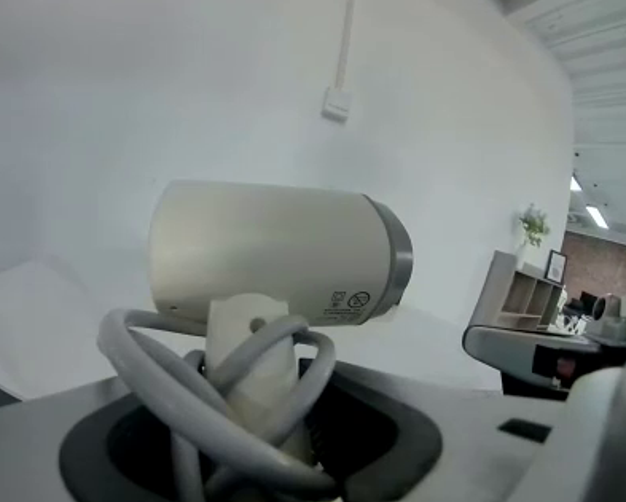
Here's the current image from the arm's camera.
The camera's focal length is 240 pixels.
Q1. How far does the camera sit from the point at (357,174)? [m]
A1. Roughly 0.827 meters.

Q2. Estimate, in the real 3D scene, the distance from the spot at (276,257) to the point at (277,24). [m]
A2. Roughly 0.927 meters.

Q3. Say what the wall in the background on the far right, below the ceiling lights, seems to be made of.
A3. It seems to be made of reddish-brown brick.

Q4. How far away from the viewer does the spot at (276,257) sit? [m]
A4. Roughly 0.091 meters.

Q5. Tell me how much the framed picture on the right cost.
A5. I can't tell what the framed picture cost from a photo.

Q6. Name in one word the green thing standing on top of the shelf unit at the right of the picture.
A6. Plant

